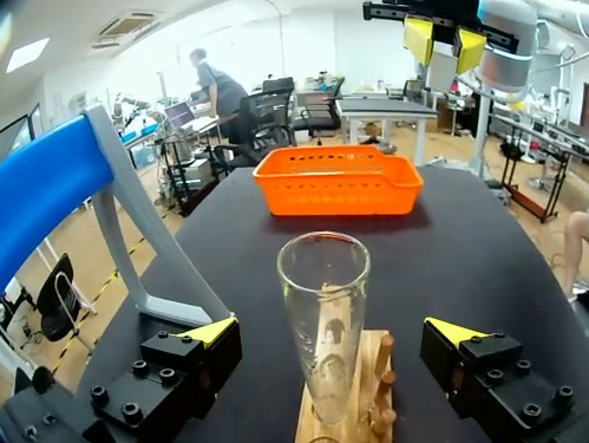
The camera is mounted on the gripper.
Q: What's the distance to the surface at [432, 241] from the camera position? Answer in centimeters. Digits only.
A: 36
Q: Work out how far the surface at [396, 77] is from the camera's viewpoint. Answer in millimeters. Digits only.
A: 4100
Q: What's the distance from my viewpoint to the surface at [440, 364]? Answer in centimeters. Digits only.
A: 7
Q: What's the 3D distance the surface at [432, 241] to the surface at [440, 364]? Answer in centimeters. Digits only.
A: 33
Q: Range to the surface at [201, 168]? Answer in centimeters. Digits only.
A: 242
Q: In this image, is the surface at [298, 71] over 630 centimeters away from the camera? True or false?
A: False
